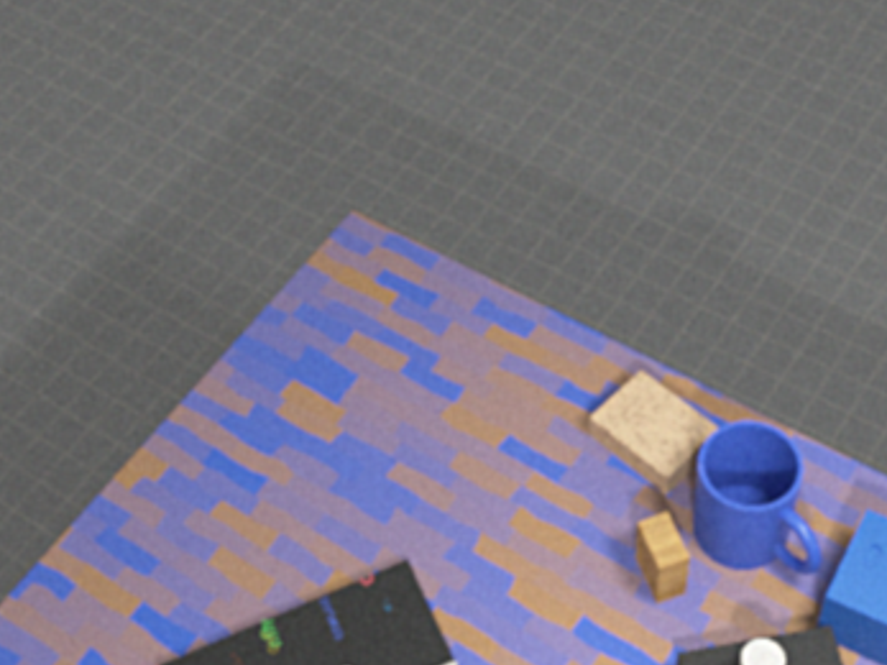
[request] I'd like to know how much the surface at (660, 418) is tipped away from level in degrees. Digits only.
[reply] 0
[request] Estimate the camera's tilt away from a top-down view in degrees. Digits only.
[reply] 35
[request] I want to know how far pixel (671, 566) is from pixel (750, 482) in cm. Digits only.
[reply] 12
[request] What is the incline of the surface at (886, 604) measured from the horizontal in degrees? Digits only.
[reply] 1
